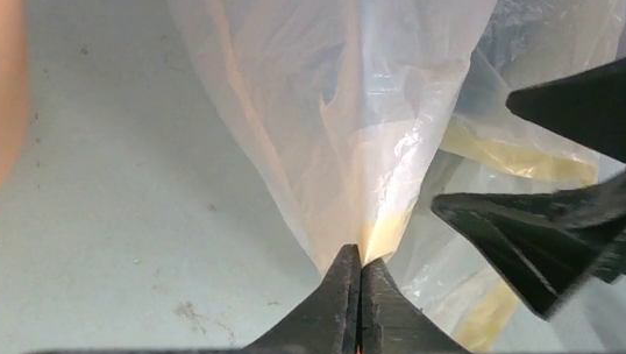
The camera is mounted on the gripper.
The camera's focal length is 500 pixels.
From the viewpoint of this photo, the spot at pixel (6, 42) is 8.6 in away.
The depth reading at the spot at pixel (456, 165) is 16.0 in.
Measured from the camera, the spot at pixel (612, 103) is 9.9 in away.
